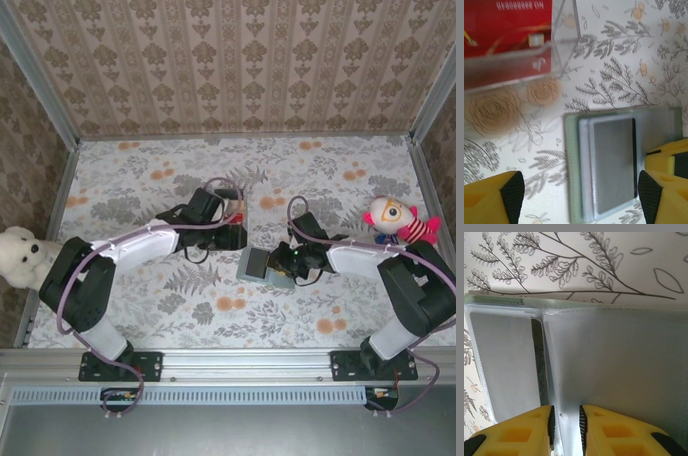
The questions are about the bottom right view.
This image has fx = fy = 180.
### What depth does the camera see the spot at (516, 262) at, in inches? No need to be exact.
4 inches

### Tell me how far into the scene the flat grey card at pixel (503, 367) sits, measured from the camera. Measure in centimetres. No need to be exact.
11 centimetres

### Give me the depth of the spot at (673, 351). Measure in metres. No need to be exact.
0.06 metres

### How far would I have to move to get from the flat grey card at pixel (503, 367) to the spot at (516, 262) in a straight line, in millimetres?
61 millimetres

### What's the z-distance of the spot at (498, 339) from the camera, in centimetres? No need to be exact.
10 centimetres

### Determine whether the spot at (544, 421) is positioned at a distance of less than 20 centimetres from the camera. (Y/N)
Y

